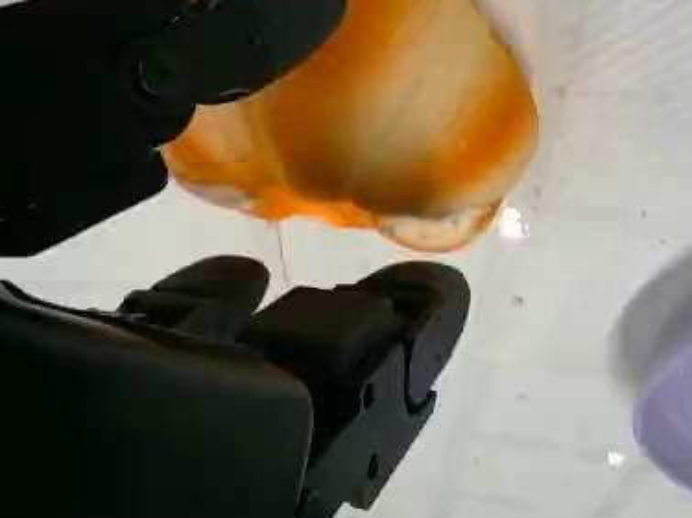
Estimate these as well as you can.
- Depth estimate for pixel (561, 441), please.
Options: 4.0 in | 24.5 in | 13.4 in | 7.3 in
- 13.4 in
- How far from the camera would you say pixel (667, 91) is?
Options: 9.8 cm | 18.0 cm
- 18.0 cm
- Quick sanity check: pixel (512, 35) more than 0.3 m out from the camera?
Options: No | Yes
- No
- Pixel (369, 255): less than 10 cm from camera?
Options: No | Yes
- No
